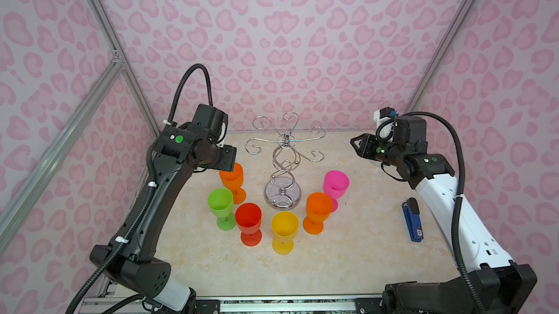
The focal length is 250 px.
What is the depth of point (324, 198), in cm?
81.1
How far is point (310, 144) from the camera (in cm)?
117.0
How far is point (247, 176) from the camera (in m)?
1.068
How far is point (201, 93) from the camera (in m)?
1.100
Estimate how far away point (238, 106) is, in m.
1.154
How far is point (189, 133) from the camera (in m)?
0.480
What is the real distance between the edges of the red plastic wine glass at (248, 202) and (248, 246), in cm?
19.3
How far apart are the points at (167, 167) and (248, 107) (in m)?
0.748
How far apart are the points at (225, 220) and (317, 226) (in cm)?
33.6
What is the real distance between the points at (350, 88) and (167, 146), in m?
0.862
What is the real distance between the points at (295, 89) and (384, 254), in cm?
71.4
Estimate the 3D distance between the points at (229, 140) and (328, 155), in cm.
46.7
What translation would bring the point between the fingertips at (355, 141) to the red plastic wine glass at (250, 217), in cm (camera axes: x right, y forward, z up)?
-32.7, 1.0, -23.6
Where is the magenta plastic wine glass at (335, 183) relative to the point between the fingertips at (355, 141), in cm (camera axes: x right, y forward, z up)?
-3.0, 11.3, -14.4
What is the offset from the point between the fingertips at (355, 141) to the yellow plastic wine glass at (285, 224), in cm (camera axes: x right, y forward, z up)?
-21.6, 2.9, -26.6
